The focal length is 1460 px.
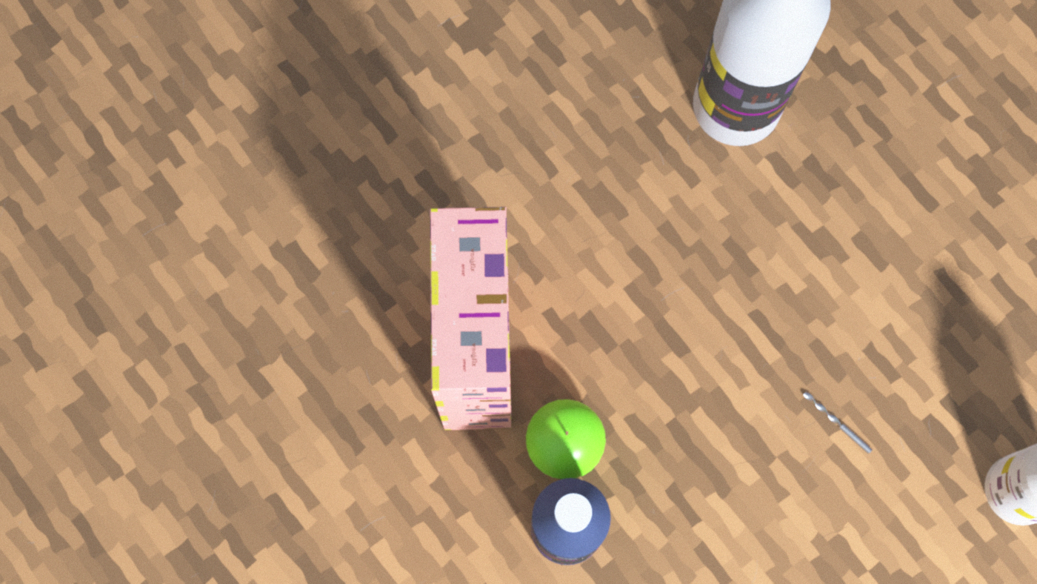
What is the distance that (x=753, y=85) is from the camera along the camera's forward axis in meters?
1.286

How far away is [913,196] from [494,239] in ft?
1.546

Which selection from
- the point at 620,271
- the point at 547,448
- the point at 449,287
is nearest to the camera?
the point at 449,287

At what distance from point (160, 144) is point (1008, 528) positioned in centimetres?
88.8

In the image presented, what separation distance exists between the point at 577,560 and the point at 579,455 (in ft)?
0.303

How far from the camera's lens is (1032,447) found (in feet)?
4.157

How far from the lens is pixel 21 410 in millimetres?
1373

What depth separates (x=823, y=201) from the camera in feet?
4.666

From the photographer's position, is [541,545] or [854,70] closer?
[541,545]

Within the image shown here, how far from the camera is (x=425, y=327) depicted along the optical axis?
1.392m

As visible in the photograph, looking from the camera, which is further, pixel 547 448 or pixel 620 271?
pixel 620 271

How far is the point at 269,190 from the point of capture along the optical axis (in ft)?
4.676

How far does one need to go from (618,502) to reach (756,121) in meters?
0.379

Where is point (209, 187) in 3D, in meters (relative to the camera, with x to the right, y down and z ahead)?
(-0.302, -0.102, 1.426)

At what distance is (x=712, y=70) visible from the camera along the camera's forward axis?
132.2cm

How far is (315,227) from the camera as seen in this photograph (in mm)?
1416

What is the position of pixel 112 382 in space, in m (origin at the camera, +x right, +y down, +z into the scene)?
(-0.384, 0.085, 1.380)
